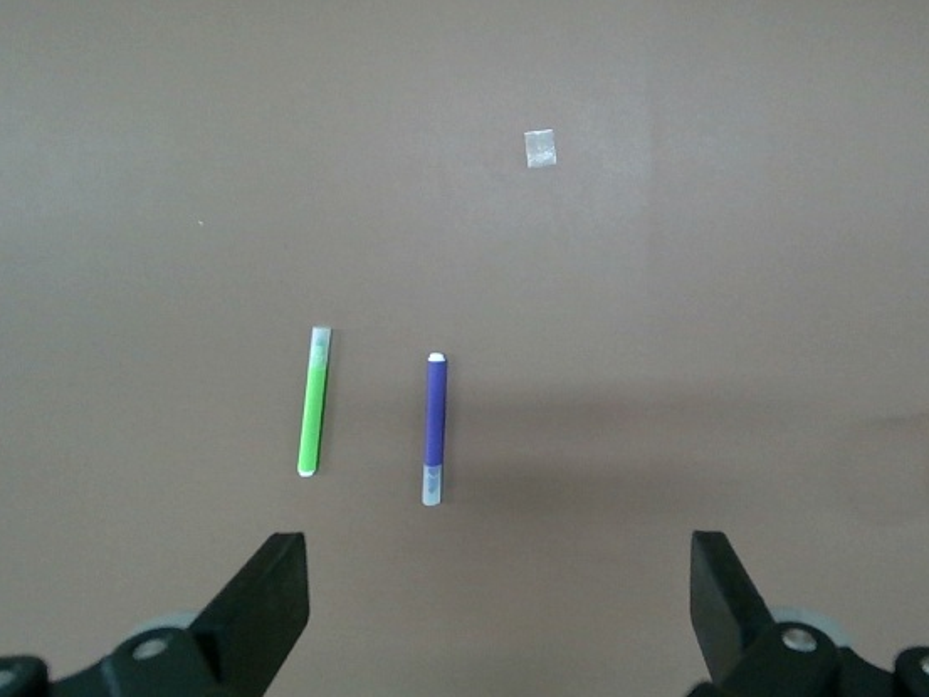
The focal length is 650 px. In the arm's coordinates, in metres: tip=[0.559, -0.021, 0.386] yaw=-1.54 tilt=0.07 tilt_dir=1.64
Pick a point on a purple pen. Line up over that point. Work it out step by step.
Purple pen: at (435, 429)
Where the gripper would land: (560, 331)
Error right in the image: about -0.110 m
Error up in the image: about -0.083 m
Image right, in the arm's axes = (cos(yaw), sin(yaw)) = (cos(-1.54), sin(-1.54)) = (0.031, -1.000)
Image up, in the arm's axes = (-sin(yaw), cos(yaw)) = (1.000, 0.031)
Move = error right * image right + error up * image up = -0.110 * (0.031, -1.000) + (-0.083) * (1.000, 0.031) = (-0.086, 0.107) m
New position = tip + move = (0.559, -0.021) + (-0.086, 0.107) = (0.473, 0.086) m
Length of the move = sqrt((-0.086)^2 + 0.107^2) = 0.137 m
Lined up to begin with (within 0.02 m)? 0.137 >= 0.02, so no
